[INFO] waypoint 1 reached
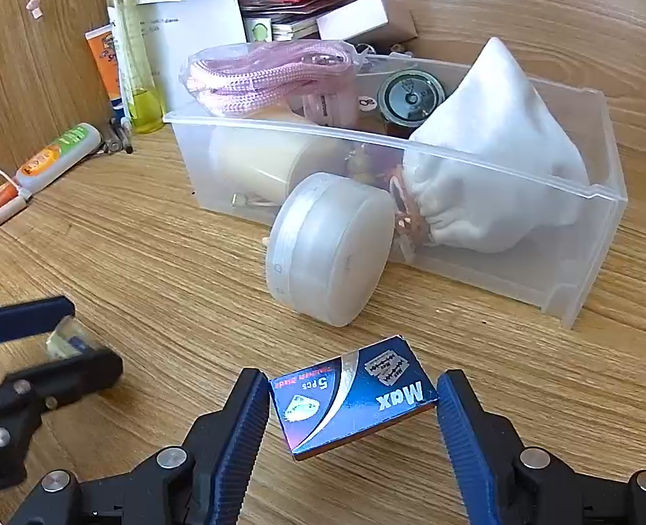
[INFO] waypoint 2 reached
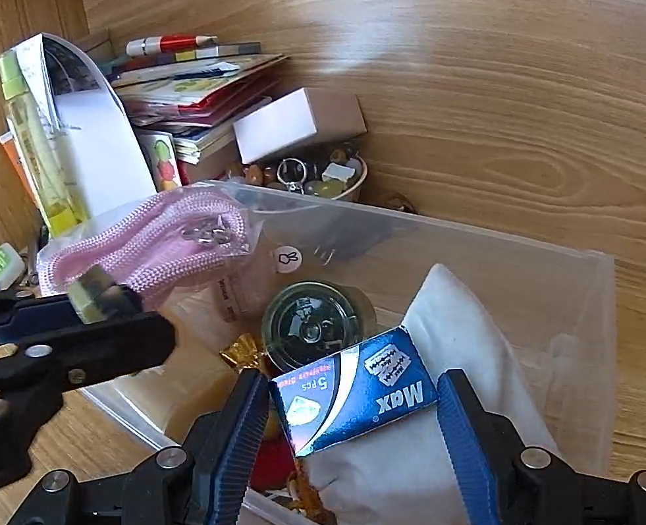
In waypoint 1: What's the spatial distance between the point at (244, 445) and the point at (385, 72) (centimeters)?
30cm
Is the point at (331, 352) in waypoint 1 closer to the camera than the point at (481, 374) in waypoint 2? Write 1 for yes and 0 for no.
0
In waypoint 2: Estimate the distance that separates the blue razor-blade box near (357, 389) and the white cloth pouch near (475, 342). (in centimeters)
4cm
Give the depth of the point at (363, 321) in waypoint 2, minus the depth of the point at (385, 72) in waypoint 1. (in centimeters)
-15cm
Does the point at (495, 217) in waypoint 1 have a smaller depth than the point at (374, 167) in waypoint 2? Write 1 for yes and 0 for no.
1
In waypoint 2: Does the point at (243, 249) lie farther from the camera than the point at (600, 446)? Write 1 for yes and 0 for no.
1
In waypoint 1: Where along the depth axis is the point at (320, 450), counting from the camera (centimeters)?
11cm
